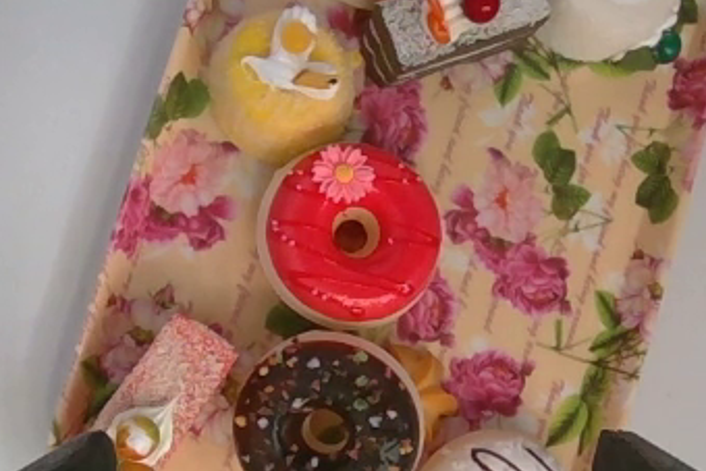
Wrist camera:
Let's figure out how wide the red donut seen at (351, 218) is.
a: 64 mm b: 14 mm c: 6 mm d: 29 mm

a

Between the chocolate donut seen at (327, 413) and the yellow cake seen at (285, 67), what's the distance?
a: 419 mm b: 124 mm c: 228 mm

b

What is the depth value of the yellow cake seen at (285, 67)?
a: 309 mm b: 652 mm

a

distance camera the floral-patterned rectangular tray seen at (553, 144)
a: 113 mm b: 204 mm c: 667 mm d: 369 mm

d

